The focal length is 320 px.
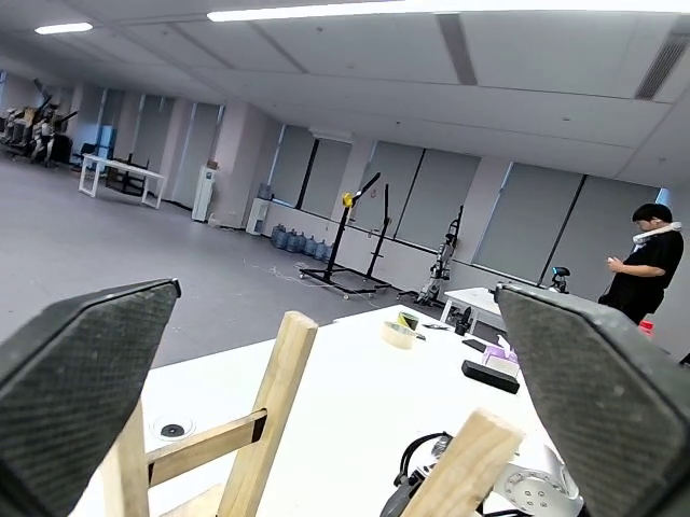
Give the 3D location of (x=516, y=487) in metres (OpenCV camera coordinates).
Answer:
(0.161, 0.200, 0.309)

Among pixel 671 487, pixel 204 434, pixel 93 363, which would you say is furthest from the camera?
pixel 204 434

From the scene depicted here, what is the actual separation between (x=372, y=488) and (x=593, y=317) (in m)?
0.495

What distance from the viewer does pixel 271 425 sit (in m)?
0.236

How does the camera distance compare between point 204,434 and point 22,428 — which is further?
point 204,434

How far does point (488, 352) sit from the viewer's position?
1.099 meters

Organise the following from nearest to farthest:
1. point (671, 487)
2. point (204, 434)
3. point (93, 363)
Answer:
point (671, 487), point (93, 363), point (204, 434)

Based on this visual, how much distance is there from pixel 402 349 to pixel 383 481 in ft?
1.831

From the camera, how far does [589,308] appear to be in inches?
2.48

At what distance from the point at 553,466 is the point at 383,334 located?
732mm

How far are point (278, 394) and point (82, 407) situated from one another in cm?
18.4

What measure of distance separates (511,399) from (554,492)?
694mm

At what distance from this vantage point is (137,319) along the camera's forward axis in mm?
79

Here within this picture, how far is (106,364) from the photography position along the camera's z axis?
6.8 centimetres

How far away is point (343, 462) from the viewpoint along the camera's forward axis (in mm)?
492

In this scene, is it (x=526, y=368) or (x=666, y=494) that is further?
(x=526, y=368)

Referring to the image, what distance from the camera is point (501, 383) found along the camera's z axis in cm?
94.4

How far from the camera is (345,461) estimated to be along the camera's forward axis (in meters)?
0.493

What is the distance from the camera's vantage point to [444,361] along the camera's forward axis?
3.383 ft

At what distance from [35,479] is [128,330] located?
0.033m

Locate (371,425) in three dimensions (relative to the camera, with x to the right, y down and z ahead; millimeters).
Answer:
(45, 273, 594)

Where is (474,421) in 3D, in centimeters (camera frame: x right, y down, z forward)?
(7.1, 8.0, 18.1)

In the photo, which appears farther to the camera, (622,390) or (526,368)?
(526,368)
